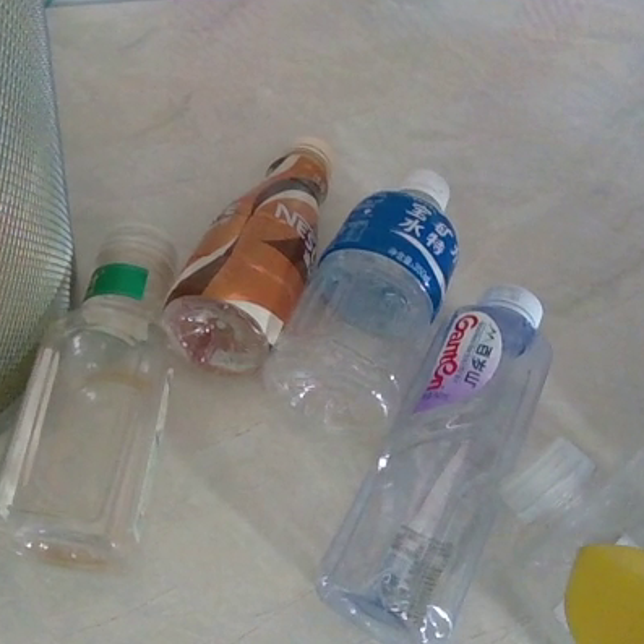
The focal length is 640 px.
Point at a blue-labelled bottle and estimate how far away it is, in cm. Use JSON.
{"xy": [343, 362], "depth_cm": 28.1}
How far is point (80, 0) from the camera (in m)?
0.495
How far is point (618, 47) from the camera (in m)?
0.515
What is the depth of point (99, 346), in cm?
32.0
